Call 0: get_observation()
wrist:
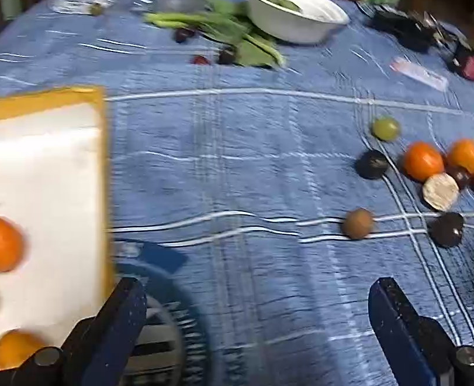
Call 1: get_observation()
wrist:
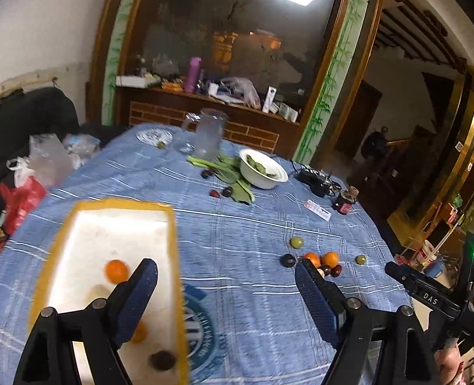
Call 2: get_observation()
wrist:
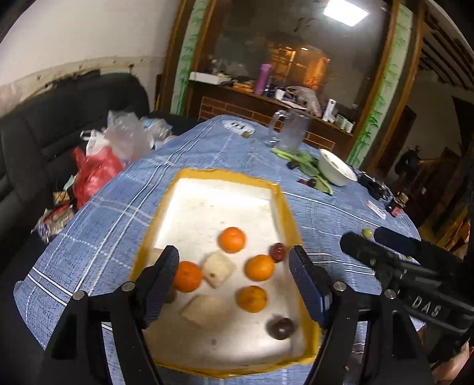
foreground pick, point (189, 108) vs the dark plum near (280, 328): The dark plum near (280, 328)
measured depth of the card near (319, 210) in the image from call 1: 561 millimeters
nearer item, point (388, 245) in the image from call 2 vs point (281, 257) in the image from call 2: Point (388, 245) in the image from call 2
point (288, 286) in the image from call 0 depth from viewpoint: 206 millimeters
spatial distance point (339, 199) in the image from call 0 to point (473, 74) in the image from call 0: 396 millimeters
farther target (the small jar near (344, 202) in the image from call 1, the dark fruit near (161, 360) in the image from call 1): The small jar
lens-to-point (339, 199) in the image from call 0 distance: 264 millimeters
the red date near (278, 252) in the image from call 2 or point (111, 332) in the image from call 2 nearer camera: Point (111, 332) in the image from call 2
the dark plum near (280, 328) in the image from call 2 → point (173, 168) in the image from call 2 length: 320 millimeters
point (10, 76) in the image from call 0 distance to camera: 336 millimeters
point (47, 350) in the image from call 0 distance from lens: 72 millimeters
